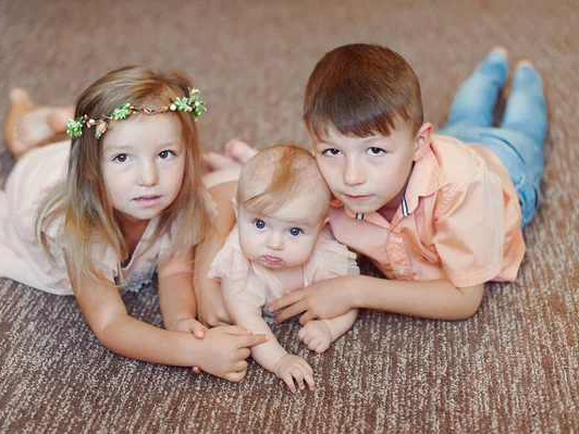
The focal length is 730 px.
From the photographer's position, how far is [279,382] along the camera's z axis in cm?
108

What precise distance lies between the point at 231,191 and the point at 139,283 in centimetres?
23

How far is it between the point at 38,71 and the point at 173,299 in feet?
3.69

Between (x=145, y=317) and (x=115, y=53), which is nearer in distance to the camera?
(x=145, y=317)

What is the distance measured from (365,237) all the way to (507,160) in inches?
15.3

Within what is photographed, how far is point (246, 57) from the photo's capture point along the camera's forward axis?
2123mm

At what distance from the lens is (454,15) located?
230cm

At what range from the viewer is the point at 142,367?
3.65 ft

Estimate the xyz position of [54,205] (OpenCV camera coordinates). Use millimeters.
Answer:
(-385, -20, 1188)

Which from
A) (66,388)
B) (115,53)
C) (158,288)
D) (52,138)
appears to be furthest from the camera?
(115,53)

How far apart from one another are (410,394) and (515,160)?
23.8 inches

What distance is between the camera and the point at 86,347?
3.78 feet

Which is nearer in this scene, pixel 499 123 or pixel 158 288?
pixel 158 288

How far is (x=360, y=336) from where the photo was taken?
3.82 feet

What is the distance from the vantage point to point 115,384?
1078 millimetres

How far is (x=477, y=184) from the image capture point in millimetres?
1140

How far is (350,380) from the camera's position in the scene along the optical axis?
3.53 feet

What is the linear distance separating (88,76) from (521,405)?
4.89 feet

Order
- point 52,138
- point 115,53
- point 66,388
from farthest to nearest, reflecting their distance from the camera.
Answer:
point 115,53 → point 52,138 → point 66,388

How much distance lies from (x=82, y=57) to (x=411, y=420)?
5.08 feet

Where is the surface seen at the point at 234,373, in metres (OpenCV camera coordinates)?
(-0.08, 0.23, 1.07)

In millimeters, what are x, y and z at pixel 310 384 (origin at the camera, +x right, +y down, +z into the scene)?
(31, 243, 1056)

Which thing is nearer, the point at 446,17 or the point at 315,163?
the point at 315,163
